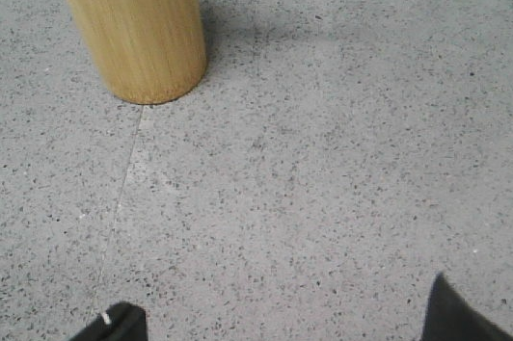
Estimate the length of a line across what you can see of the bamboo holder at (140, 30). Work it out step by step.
Real size ~ 7.6 cm
Opposite edges: (86, 43), (203, 43)
Size in the image = 203 - 86 = 117 px
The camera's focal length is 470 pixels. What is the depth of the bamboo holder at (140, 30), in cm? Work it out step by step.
Depth = focal length * real size / size in the image = 470 * 7.6 / 117 = 30.5 cm
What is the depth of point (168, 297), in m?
0.27
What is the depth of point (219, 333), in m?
0.26
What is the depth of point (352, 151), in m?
0.32
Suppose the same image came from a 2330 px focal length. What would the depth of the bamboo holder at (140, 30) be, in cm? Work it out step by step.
Depth = focal length * real size / size in the image = 2330 * 7.6 / 117 = 151.4 cm
